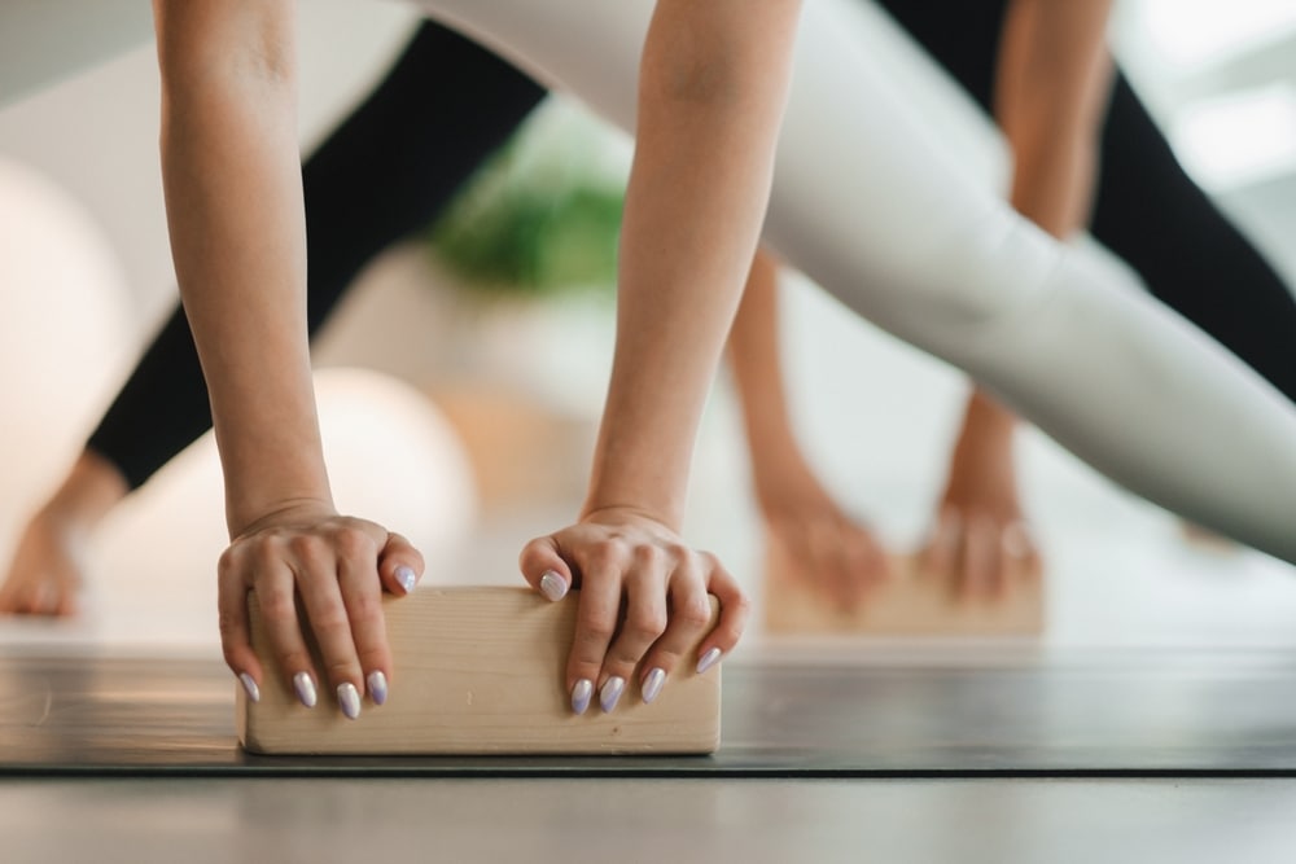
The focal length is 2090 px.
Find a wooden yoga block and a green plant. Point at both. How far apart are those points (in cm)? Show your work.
Wooden yoga block: at (480, 688), depth ≈ 99.1 cm
Green plant: at (535, 216), depth ≈ 326.7 cm
Difference across the image ≈ 46.8 cm
Depth difference = 326.7 - 99.1 = 227.6 cm
Straight-line distance = sqrt(difference across the image^2 + depth difference^2) = sqrt(46.8^2 + 227.6^2) = 232.4 cm
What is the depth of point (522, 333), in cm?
339.3
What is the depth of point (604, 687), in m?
0.987
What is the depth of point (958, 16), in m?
1.805
